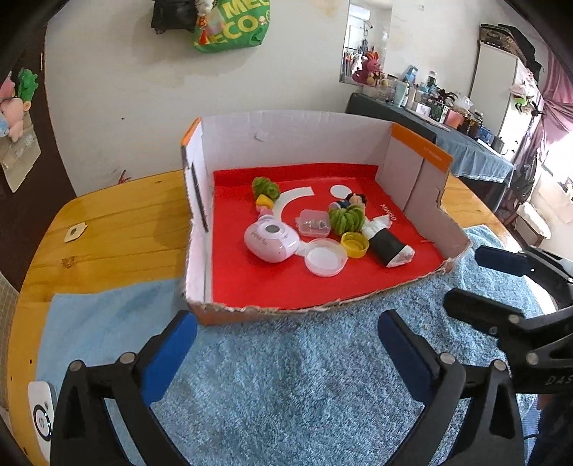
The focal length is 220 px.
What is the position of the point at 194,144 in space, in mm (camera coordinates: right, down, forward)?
(-89, -100, 181)

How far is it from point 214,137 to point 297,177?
0.128 m

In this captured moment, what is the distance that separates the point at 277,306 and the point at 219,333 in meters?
0.053

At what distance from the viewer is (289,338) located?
0.535 ft

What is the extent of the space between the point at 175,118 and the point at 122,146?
35.4cm

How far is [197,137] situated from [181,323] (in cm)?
18.7

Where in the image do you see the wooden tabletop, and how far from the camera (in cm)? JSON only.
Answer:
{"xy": [107, 229], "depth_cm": 23.8}

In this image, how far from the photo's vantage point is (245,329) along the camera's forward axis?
166 mm

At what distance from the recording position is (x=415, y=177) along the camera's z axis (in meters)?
0.250

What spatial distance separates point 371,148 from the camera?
28.8 cm

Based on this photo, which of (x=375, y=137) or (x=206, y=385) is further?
(x=375, y=137)

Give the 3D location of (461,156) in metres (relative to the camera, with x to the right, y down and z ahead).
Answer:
(0.796, -0.424, 0.702)

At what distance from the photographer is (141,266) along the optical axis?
0.204 meters

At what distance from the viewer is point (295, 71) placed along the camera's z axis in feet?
2.895

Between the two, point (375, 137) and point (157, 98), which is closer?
point (375, 137)

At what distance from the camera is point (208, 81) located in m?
0.813

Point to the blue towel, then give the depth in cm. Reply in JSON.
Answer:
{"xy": [287, 376], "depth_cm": 14.3}

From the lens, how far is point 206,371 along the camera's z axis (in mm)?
140

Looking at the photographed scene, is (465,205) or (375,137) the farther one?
(465,205)
